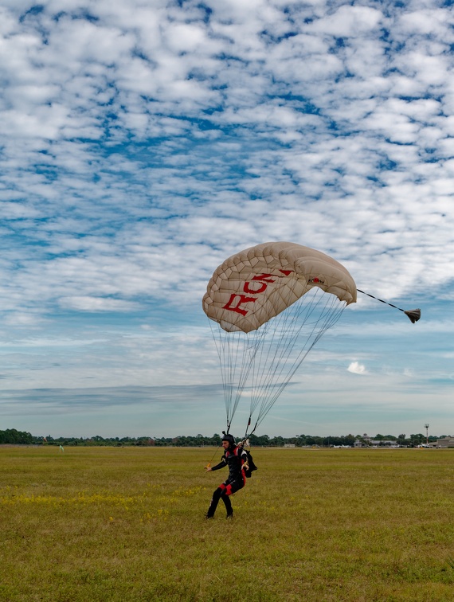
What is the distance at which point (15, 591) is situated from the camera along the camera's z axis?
9281mm

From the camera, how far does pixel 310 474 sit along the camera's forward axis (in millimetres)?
30688

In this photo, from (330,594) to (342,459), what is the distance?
4200 cm

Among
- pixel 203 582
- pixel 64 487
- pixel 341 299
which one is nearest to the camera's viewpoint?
pixel 203 582

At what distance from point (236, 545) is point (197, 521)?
9.52 feet

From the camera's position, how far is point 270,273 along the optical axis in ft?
59.8

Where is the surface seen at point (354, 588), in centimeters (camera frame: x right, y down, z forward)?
(223, 506, 964)

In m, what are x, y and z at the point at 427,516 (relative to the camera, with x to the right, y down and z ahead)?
(6.02, 6.47, 16.48)

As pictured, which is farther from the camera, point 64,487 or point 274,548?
point 64,487

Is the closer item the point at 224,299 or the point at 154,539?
the point at 154,539

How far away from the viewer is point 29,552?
1169 cm

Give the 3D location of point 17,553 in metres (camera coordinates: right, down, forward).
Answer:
(-4.45, 5.37, 11.69)

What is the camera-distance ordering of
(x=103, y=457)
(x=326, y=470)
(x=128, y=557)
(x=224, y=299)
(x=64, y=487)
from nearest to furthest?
(x=128, y=557) → (x=224, y=299) → (x=64, y=487) → (x=326, y=470) → (x=103, y=457)

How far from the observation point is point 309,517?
51.7ft

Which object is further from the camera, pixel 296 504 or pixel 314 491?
pixel 314 491

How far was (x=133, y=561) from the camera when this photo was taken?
36.0ft

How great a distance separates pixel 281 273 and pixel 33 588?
1171 cm

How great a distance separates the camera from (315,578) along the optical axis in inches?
400

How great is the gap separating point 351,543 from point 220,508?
18.3ft

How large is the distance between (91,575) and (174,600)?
2.01 meters

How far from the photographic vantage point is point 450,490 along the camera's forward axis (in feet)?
76.0

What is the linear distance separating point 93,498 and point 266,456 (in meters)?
39.8

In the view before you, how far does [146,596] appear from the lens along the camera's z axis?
9133 millimetres
